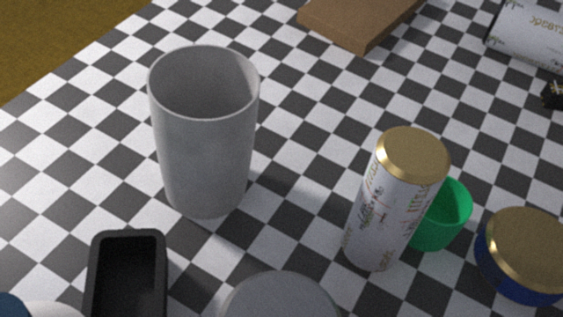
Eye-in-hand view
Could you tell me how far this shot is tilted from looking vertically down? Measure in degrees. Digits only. 40
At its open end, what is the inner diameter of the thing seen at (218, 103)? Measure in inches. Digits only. 3.1
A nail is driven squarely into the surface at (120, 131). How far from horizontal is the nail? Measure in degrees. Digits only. 90
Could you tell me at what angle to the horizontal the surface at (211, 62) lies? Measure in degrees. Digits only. 90
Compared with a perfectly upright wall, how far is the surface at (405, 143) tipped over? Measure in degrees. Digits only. 90
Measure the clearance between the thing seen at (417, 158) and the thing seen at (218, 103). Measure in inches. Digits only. 3.6
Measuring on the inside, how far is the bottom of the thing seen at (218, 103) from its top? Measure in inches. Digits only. 5.0
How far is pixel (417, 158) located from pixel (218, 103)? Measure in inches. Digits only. 7.3
